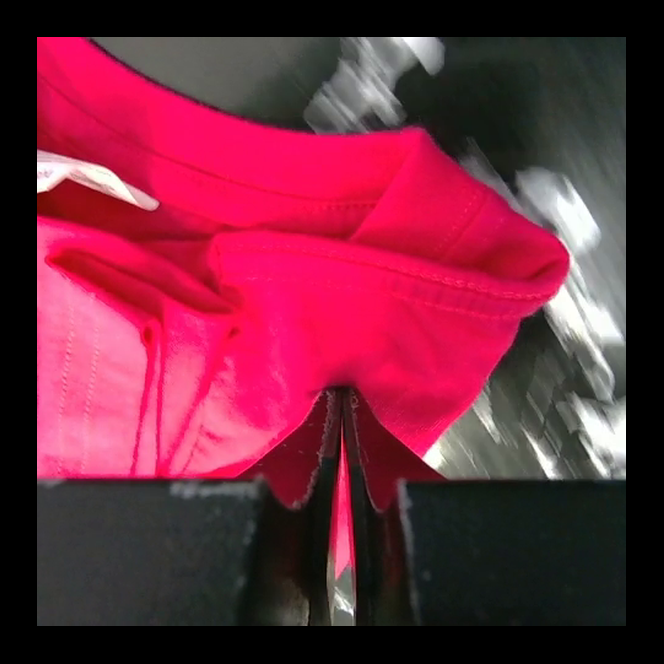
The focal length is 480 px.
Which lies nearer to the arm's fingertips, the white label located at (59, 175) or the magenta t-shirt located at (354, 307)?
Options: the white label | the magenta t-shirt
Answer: the magenta t-shirt
